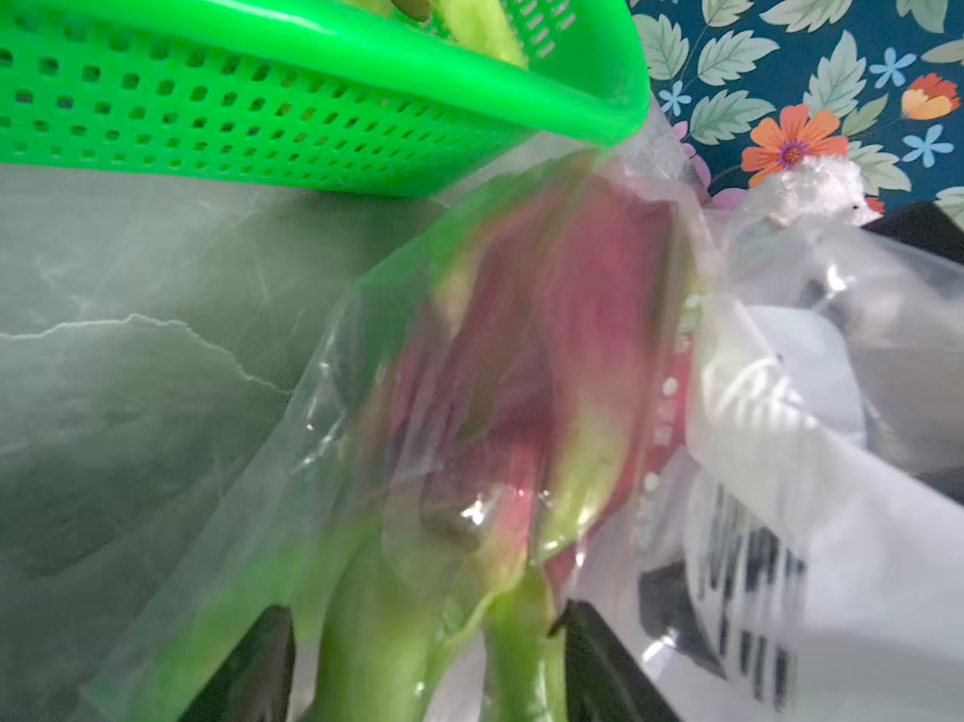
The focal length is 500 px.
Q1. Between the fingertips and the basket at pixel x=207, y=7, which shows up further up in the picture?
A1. The basket at pixel x=207, y=7 is further up in the picture.

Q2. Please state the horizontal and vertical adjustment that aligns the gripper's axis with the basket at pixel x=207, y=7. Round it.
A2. Needs 4 cm left and 10 cm up to point at the basket at pixel x=207, y=7.

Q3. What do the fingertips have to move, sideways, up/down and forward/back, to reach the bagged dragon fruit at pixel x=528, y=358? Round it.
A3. About 2 cm right, 3 cm up and 4 cm forward.

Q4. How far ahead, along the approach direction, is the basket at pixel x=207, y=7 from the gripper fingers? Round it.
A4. The basket at pixel x=207, y=7 is 4 cm ahead.

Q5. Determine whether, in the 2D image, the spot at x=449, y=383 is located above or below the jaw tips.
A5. The spot at x=449, y=383 appears above the jaw tips in the 2D image.

